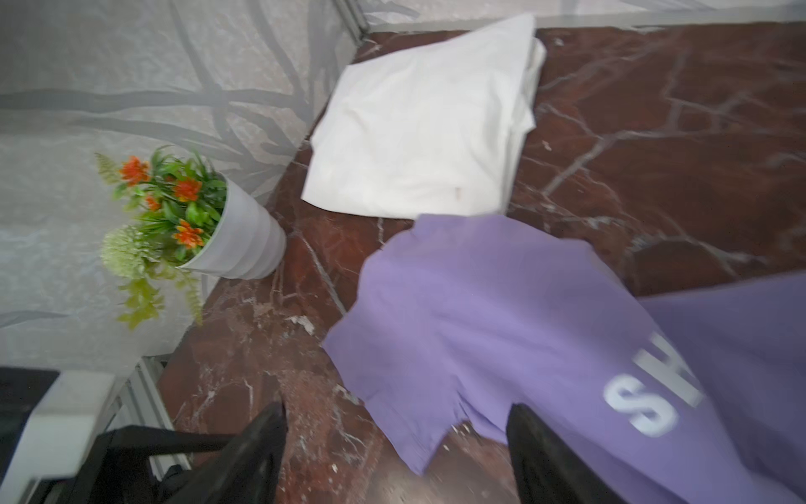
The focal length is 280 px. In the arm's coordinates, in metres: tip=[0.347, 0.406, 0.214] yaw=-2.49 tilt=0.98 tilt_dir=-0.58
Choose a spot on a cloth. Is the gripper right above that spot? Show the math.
Cloth: pixel (491, 319)
Where the gripper would land: (484, 402)
Gap right in the picture ≈ 0.018 m
Gap up in the picture ≈ 0.059 m
Picture right, in the arm's axes = (cos(yaw), sin(yaw)) = (cos(-2.49), sin(-2.49)) = (-0.795, -0.606)
Picture up, in the arm's axes = (-sin(yaw), cos(yaw)) = (0.606, -0.795)
Move = gap right × picture right + gap up × picture up = 0.018 × (-0.795, -0.606) + 0.059 × (0.606, -0.795) = (0.021, -0.058) m
Target = tip + move = (0.347, 0.406) + (0.021, -0.058) = (0.368, 0.348) m
Distance to move = √(0.021² + (-0.058)²) = 0.062 m
Lined up (within 0.02 m)? 0.062 ≥ 0.02, so no
